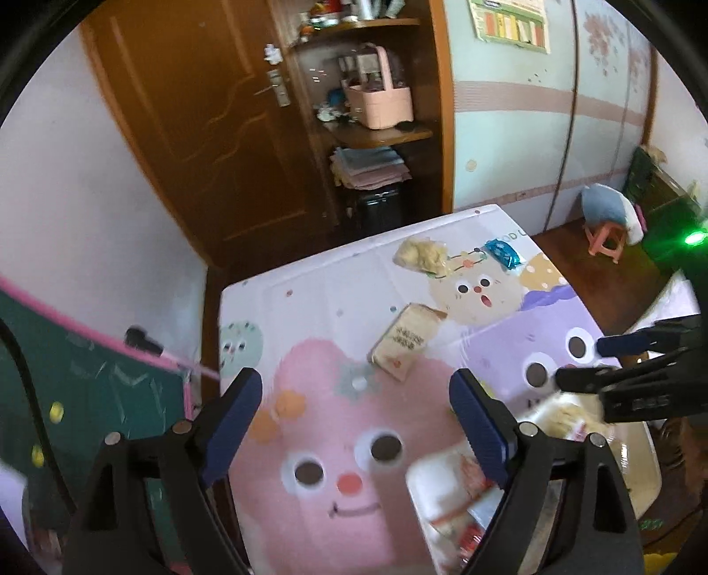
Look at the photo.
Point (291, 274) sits 21.2 inches from the camera.
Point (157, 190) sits 43.0 inches from the camera.
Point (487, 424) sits 2.9 inches from the camera.
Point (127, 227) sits 33.1 inches from the camera.
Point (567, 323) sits 14.2 inches from the camera.
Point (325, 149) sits 48.6 inches from the camera.
